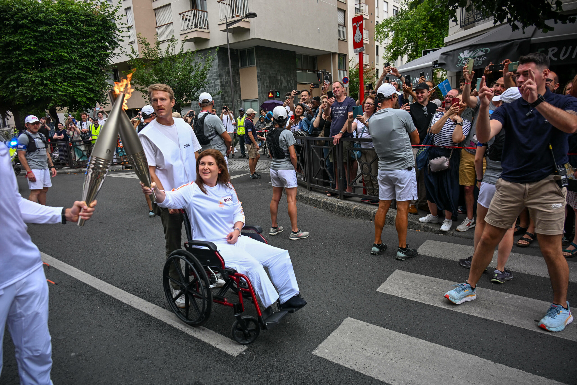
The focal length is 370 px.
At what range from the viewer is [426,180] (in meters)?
5.64

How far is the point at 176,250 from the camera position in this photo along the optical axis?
10.2ft

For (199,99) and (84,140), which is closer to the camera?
(199,99)

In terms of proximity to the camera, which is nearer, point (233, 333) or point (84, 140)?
point (233, 333)

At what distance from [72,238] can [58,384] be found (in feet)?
13.3

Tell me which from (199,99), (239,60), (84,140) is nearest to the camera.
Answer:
(199,99)

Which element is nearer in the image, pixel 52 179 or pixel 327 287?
pixel 327 287

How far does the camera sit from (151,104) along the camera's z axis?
3402 mm

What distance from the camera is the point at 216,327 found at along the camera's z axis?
10.6ft

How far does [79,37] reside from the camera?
19.6m

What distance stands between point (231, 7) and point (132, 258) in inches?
891

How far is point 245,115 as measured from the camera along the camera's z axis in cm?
1736

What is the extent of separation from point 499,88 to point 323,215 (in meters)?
3.36

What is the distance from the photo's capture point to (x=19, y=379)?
8.98 ft

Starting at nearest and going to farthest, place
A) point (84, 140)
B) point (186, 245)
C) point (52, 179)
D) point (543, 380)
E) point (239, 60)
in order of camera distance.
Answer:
1. point (543, 380)
2. point (186, 245)
3. point (52, 179)
4. point (84, 140)
5. point (239, 60)

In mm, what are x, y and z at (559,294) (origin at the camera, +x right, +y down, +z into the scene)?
(2215, 835, 2979)

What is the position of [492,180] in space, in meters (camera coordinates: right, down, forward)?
(2.15, -0.13, 3.85)

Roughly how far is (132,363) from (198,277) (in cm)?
79

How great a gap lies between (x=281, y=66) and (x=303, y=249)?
23.9 meters

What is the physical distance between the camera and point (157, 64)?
72.9ft

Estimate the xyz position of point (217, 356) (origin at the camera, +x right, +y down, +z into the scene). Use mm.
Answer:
(-547, 1253, 2799)

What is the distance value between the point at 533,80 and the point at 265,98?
24.3 meters

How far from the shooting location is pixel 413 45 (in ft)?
84.8
